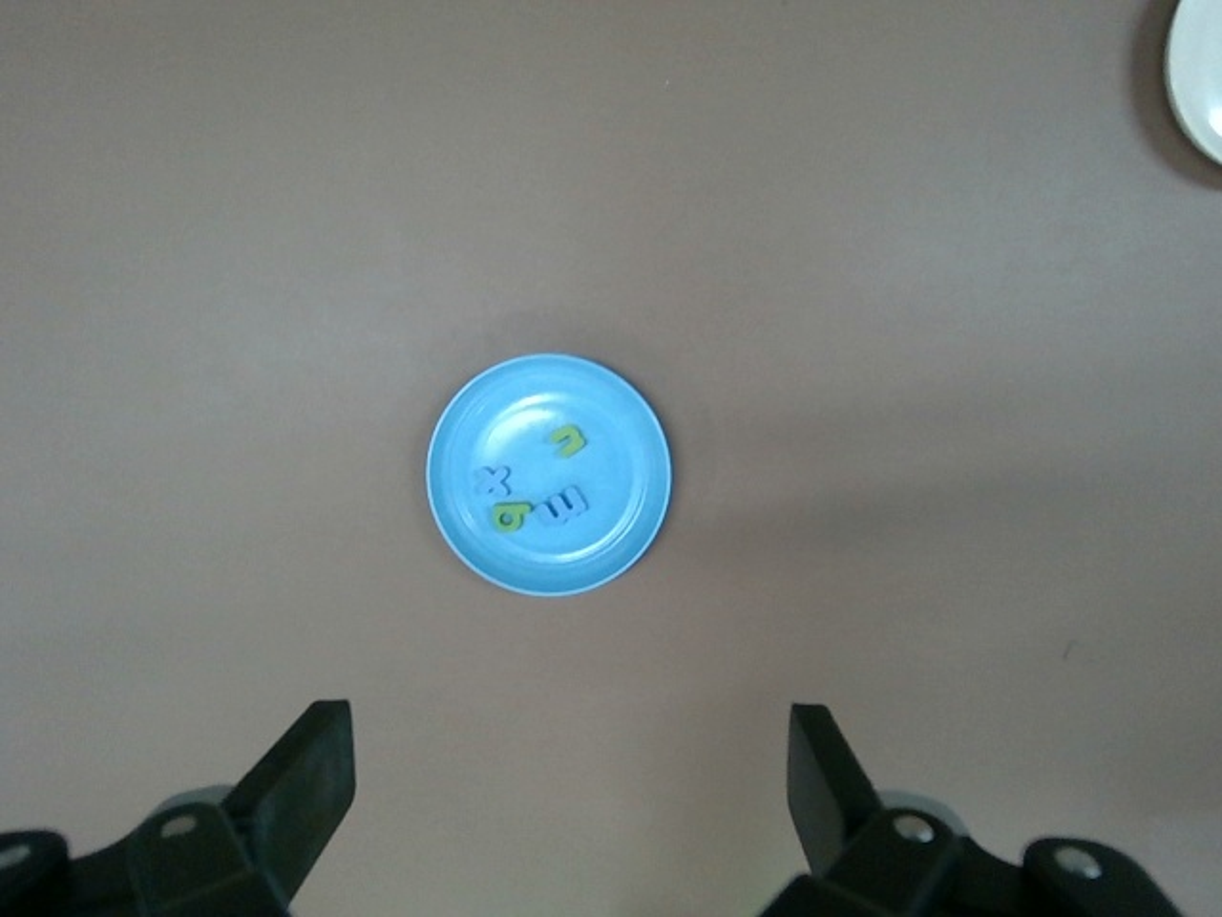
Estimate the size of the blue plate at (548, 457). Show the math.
Real size: about 19.9 cm
Opposite edges: (428, 474), (671, 474)
Size in the image = 671 - 428 = 243 px
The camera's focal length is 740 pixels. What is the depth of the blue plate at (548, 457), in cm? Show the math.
Depth = focal length * real size / size in the image = 740 * 19.9 / 243 = 60.6 cm
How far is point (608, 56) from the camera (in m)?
0.587
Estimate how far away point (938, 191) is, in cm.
60.6
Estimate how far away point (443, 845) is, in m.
0.673
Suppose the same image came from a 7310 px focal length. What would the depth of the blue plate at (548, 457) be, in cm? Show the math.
Depth = focal length * real size / size in the image = 7310 * 19.9 / 243 = 598.6 cm
